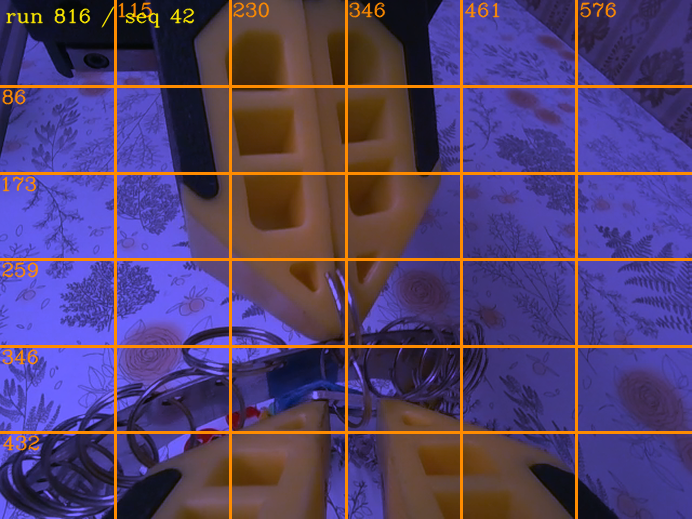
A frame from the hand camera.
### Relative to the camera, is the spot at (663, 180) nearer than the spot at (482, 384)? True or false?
False

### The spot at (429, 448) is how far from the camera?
Approx. 0.070 m

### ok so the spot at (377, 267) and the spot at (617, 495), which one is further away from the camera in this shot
The spot at (617, 495)

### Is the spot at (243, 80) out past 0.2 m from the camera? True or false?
False

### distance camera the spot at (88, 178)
Approx. 0.360 m

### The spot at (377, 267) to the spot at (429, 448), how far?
Approx. 0.034 m

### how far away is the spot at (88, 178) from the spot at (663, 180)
Approx. 0.564 m

